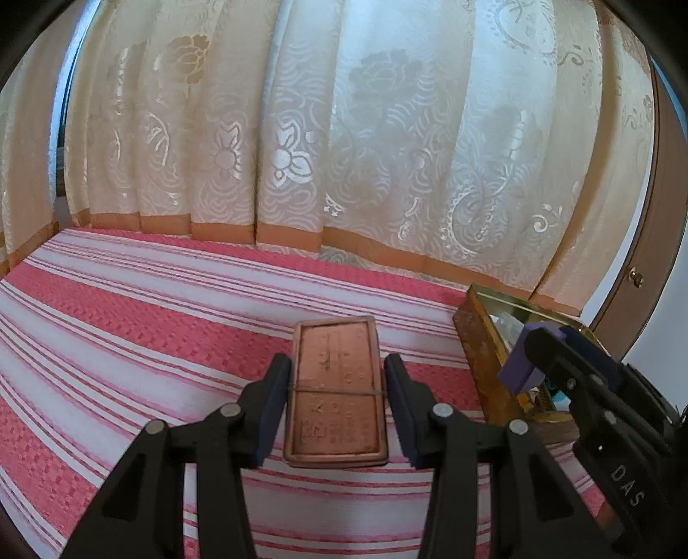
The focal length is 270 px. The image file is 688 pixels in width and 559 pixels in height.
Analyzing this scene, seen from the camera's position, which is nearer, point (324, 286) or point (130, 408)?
point (130, 408)

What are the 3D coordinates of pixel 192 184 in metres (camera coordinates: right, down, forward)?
(-0.189, -0.144, 0.285)

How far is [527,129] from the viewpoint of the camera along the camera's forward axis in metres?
0.237

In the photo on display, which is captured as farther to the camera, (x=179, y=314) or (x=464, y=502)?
(x=179, y=314)

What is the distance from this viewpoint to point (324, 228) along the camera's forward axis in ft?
1.204

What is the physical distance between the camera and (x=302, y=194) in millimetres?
300

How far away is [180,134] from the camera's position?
24.6cm

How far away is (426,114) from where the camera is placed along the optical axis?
0.241 meters

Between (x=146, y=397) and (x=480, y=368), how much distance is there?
286mm

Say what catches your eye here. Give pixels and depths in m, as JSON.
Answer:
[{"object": "copper-coloured flat box", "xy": [336, 409], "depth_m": 0.101}]

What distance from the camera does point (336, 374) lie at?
112 mm

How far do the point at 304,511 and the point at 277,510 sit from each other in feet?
0.049

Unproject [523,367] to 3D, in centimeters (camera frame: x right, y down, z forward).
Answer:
(10.3, 4.0, 11.4)

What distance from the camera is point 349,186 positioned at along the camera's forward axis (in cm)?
32.8

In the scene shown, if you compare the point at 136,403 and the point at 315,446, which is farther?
the point at 136,403

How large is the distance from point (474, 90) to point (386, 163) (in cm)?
16.9

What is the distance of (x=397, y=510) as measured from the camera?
117 millimetres

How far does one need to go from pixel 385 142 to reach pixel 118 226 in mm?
417
